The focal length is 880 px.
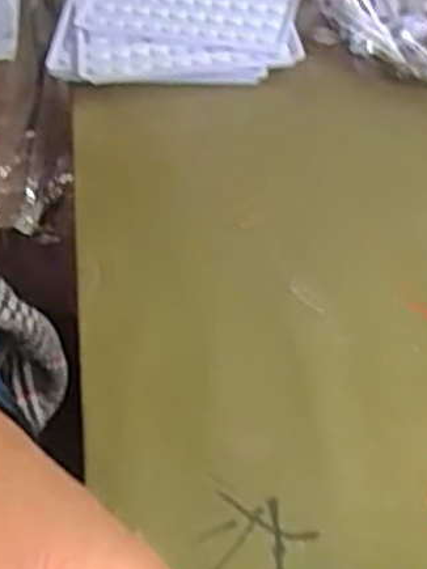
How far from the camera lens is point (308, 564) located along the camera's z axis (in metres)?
0.330

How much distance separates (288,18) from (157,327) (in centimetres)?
22.8

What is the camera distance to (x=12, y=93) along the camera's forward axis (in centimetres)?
57.4

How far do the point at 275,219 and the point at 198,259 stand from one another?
0.046 m

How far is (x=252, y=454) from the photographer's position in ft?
1.177

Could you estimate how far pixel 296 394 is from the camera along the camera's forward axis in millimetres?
375

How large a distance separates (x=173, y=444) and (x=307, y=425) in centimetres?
5.5

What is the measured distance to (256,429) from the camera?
1.202ft

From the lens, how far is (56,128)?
538 mm

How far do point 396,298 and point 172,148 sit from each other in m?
0.148

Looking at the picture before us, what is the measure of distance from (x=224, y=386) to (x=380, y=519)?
8.3 centimetres

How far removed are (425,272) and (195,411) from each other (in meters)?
0.130

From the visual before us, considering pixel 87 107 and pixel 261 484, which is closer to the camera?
pixel 261 484

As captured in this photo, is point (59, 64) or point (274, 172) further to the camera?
point (59, 64)

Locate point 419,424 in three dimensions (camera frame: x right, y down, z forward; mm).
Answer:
(84, 56, 363)

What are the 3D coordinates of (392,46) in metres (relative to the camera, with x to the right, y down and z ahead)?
(0.099, -0.133, 0.480)

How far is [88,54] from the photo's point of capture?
0.509 meters

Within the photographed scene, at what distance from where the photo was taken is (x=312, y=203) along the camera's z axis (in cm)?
44.1

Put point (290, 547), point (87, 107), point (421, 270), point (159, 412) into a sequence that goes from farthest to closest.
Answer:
point (87, 107)
point (421, 270)
point (159, 412)
point (290, 547)

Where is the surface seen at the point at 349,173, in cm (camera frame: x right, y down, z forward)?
(7.1, -5.9, 45.8)

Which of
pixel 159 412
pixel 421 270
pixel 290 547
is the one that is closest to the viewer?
pixel 290 547

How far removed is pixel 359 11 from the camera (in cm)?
46.7

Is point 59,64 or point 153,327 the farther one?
point 59,64
